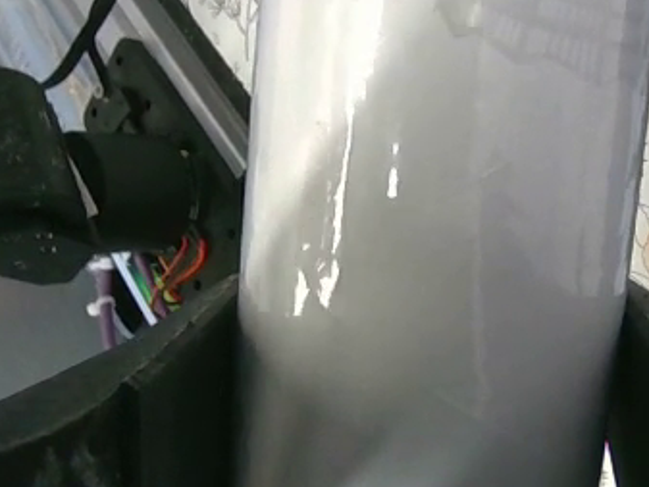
**Question:** What is the true 3D distance from the point at x=133, y=99 to the point at x=280, y=372?
**Answer:** 36.8 cm

**Question:** For this image, determine the depth of the point at x=207, y=114.
**Answer:** 41.4 cm

**Question:** In this picture, how far from the camera is the point at x=262, y=54?
**Answer:** 11.0 cm

**Question:** Give the depth of the point at x=621, y=210 relative to the camera.
**Answer:** 10.4 cm

**Question:** Is the point at x=133, y=368 more distant from the camera than 5 cm?
**Answer:** yes

